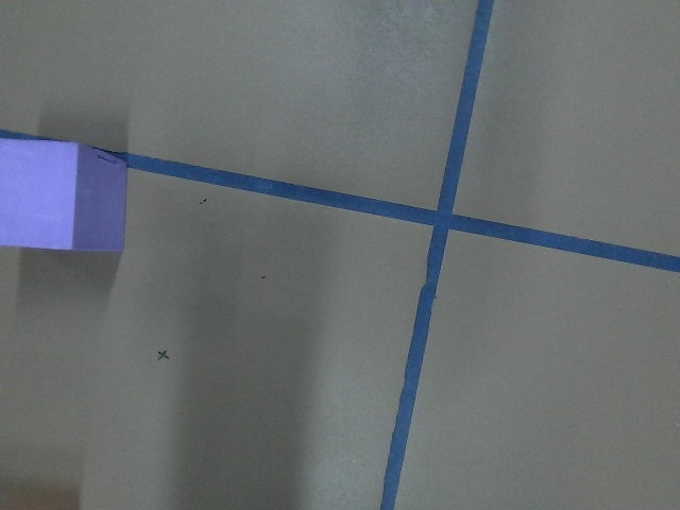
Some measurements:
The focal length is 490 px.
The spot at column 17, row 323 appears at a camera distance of 13.0 in.
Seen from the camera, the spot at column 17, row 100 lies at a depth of 13.0 in.
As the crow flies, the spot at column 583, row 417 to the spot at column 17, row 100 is 17.1 in.
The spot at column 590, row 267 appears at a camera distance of 12.8 in.
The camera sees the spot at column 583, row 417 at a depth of 12.8 in.
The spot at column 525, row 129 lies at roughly 12.8 in from the camera.
